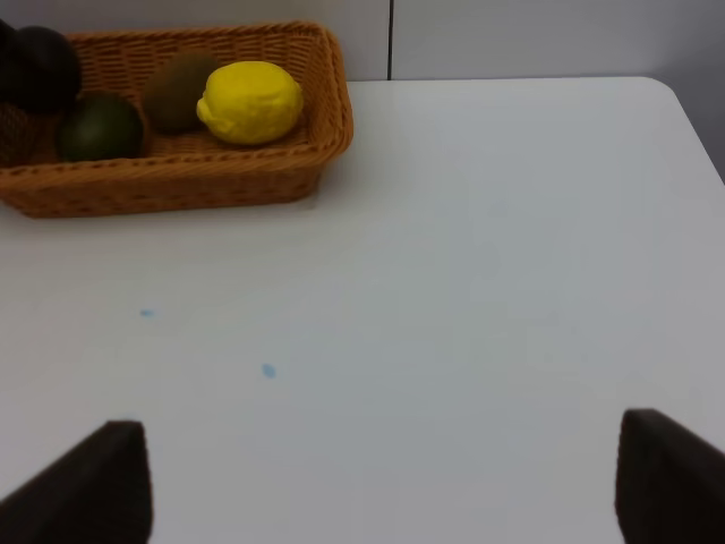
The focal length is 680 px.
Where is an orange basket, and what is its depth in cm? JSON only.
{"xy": [189, 170], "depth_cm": 47.9}
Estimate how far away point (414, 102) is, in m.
0.652
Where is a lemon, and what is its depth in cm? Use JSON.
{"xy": [250, 104], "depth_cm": 54.0}
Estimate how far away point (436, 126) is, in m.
0.625
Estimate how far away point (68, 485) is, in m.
0.098
